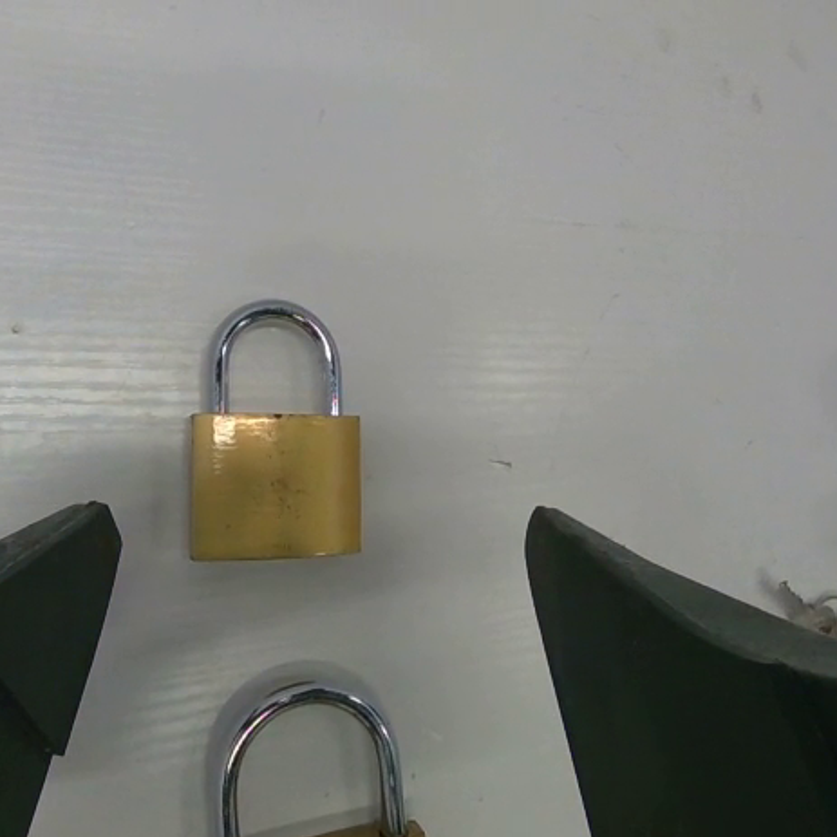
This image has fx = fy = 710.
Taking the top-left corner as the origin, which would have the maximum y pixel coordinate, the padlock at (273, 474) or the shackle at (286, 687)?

The shackle.

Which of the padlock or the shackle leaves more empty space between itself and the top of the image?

The shackle.

